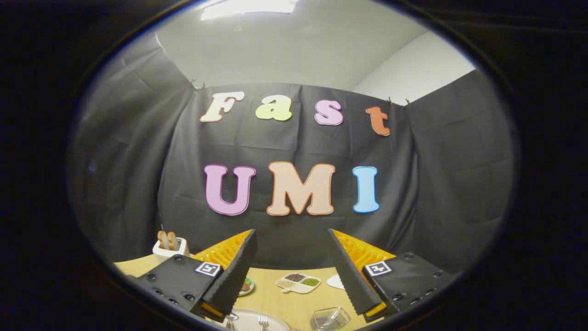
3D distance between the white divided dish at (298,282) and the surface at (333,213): 18.3 inches.
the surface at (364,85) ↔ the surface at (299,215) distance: 130.0 inches.
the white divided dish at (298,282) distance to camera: 18.5 inches.
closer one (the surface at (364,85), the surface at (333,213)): The surface at (333,213).
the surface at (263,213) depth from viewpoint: 29.7 inches.
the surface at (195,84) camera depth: 37.8 inches.
